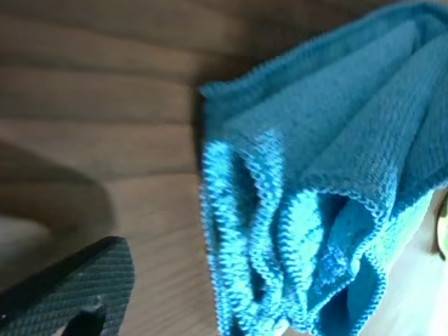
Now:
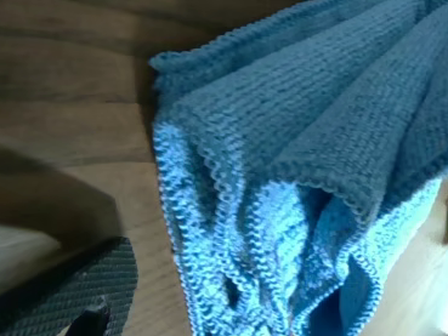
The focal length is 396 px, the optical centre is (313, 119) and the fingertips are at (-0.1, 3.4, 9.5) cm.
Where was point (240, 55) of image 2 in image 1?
[271, 83]
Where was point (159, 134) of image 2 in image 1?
[210, 151]
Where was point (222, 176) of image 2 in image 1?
[266, 186]
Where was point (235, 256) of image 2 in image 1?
[266, 255]
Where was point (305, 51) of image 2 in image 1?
[323, 80]
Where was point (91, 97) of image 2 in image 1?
[155, 121]
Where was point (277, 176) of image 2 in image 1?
[310, 186]
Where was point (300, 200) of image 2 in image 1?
[318, 207]
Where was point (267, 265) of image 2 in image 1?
[295, 261]
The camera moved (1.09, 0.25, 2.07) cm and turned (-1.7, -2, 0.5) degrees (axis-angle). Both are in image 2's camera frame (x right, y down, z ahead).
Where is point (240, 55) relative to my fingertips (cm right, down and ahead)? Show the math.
Match in image 1: (271, 83)
Lens distortion: small
Without the rotation = (271, 83) rotated by (1.7, 2, -0.5) degrees = (284, 72)
Shift in x = 284 - 240 = 44 px
Pixels from centre = 284 - 313 = -29 px
Depth = (focal length × move right - pixels from centre × move ahead) / shift = (396 × 1.09 - (-29) × 2.07) / 44 = (431.64 - (-60.03)) / 44 = 491.67 / 44 = 11.2 cm
Right of the camera = (x - centre x) × depth / focal length = (240 - 313) × 11.2 / 396 = -2.1 cm
Down from the camera = (y - centre y) × depth / focal length = (55 - 119) × 11.2 / 396 = -1.8 cm
Offset = (right, down, depth) - fingertips = (-2.1, -1.8, 11.2) - (-0.1, 3.4, 9.5) = (-2.0, -5.2, 1.7) cm
Between the fingers? no
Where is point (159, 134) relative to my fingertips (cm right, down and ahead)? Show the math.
Match in image 1: (210, 151)
Lens distortion: small
Without the rotation = (210, 151) rotated by (1.7, 2, -0.5) degrees = (225, 140)
Shift in x = 225 - 159 = 66 px
Pixels from centre = 225 - 313 = -88 px
Depth = (focal length × move right - pixels from centre × move ahead) / shift = (396 × 1.09 - (-88) × 2.07) / 66 = (431.64 - (-182.16)) / 66 = 613.8 / 66 = 9.3 cm
Right of the camera = (x - centre x) × depth / focal length = (159 - 313) × 9.3 / 396 = -3.6 cm
Down from the camera = (y - centre y) × depth / focal length = (134 - 119) × 9.3 / 396 = 0.4 cm
Offset = (right, down, depth) - fingertips = (-3.6, 0.4, 9.3) - (-0.1, 3.4, 9.5) = (-3.5, -3.0, -0.2) cm
Between the fingers? no
